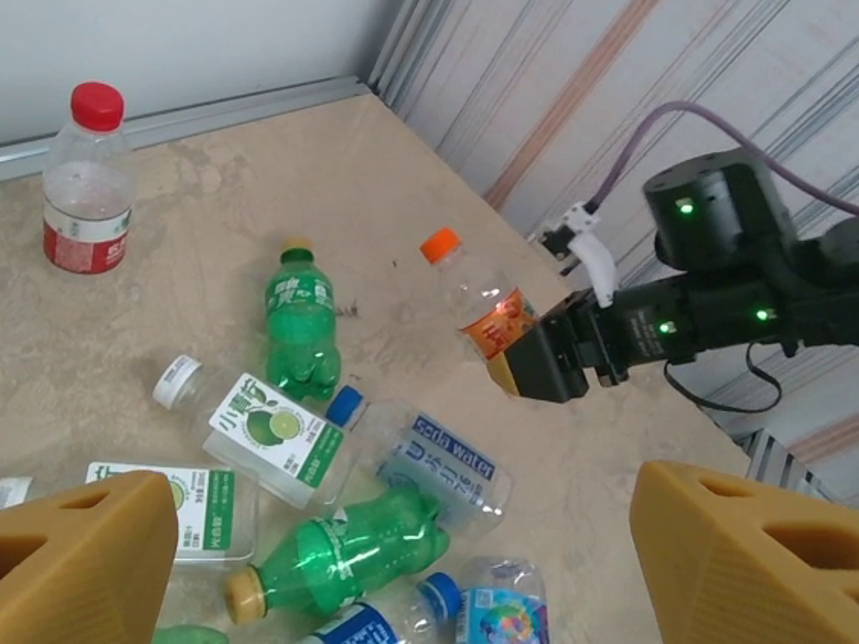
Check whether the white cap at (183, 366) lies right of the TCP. no
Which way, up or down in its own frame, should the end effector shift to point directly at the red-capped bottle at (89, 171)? down
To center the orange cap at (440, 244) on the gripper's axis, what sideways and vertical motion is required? right: 3.4 cm, down: 11.4 cm
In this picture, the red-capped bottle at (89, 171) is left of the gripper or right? left
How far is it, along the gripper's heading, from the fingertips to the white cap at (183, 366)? ~29.7 cm
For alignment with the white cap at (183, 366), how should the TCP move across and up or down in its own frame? left: 16.0 cm, down: 18.4 cm
